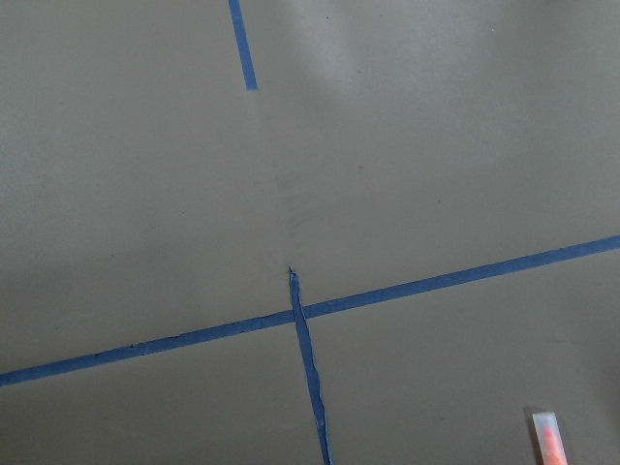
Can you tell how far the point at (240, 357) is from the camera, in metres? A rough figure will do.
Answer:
0.36 metres
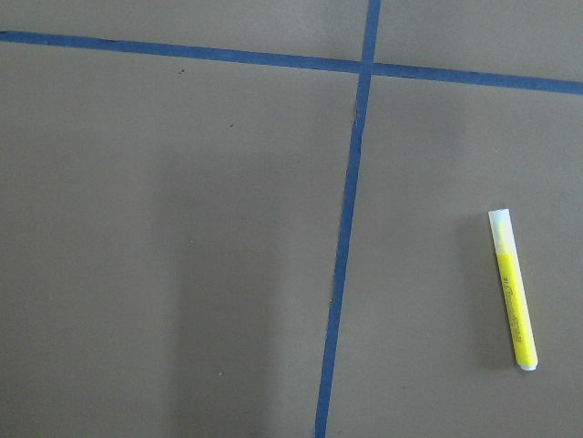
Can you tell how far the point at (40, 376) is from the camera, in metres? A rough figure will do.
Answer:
0.39 metres
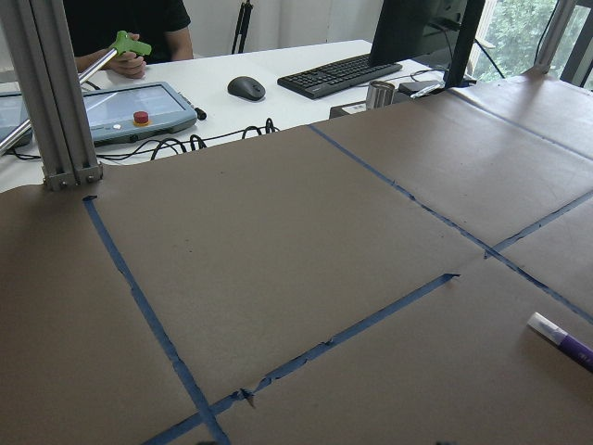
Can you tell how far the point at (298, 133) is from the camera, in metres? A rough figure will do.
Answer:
0.76 metres
